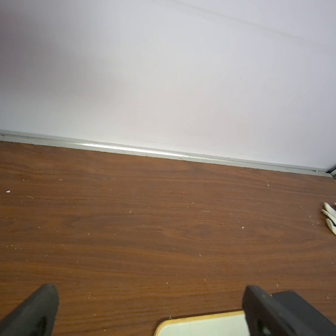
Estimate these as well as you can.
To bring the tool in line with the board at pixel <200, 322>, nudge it right.
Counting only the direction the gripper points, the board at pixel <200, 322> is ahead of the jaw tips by ten centimetres.
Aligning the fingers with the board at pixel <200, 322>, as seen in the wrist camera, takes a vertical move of twenty-two centimetres down.
